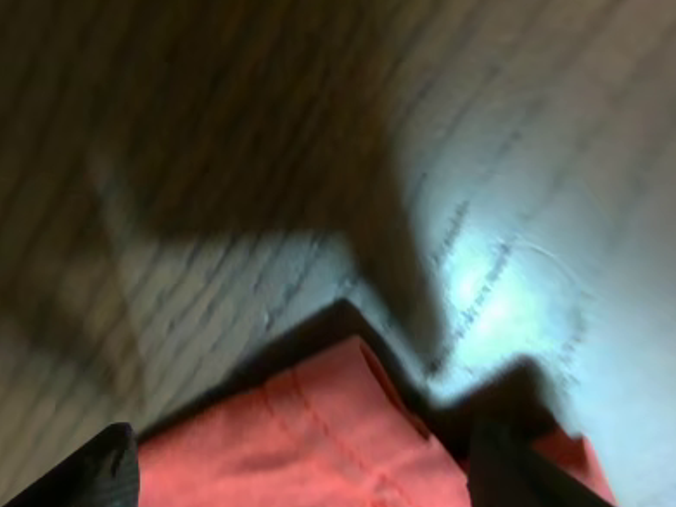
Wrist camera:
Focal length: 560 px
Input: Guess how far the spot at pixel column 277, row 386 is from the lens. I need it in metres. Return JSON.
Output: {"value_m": 0.100}
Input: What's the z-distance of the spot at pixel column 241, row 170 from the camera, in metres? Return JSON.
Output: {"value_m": 0.080}
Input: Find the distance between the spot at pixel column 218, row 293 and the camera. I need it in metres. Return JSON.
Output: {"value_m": 0.090}
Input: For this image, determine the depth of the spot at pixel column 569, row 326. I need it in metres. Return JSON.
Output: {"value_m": 0.103}
